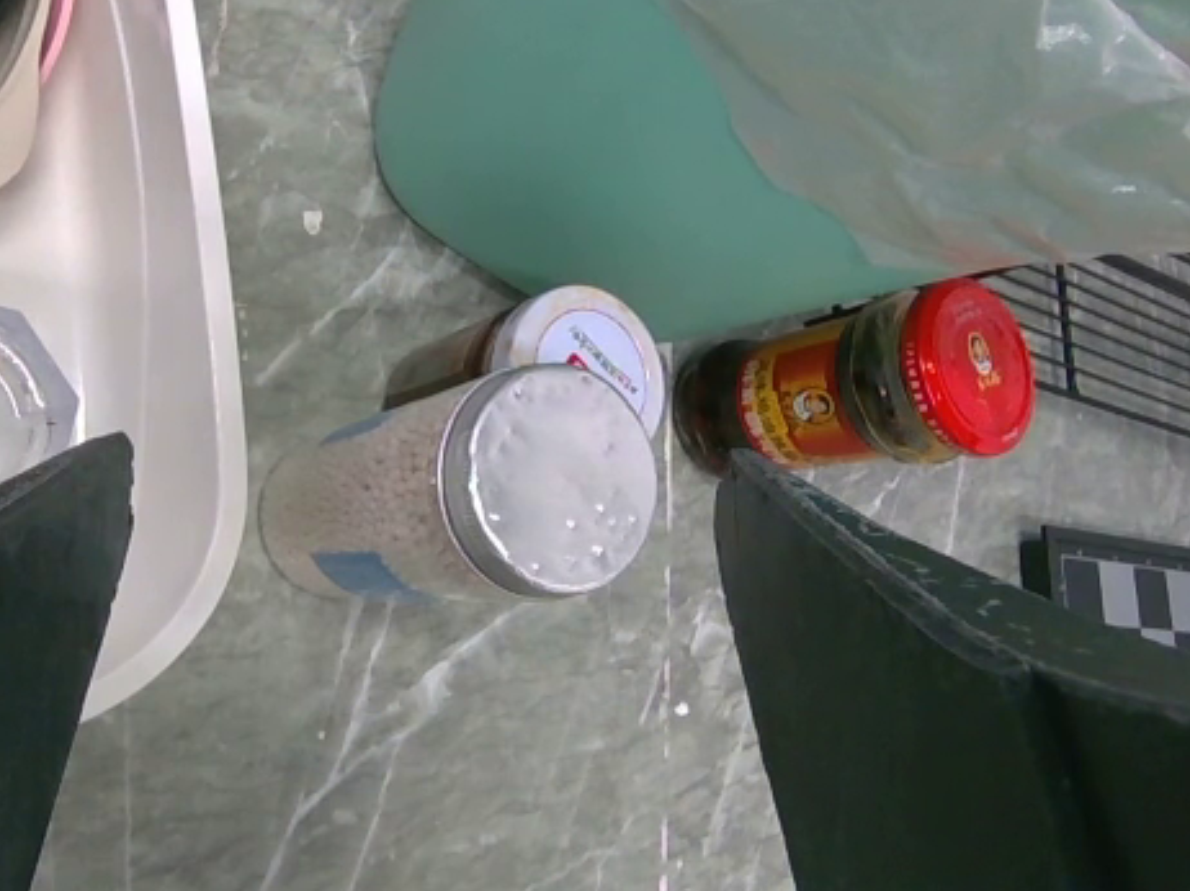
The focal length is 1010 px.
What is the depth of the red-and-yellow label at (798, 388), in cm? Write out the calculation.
True span ≈ 5.1 cm
Edge pixels: (788, 338), (814, 462)
Span in the image = √((814 - 788)² + (462 - 338)²) = 127 px
Distance = focal length · true span / span in the image = 1010 · 5.1 / 127 = 40.6 cm
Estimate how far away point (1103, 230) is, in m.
0.248
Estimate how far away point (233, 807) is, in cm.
33.4
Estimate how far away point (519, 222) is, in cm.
37.0
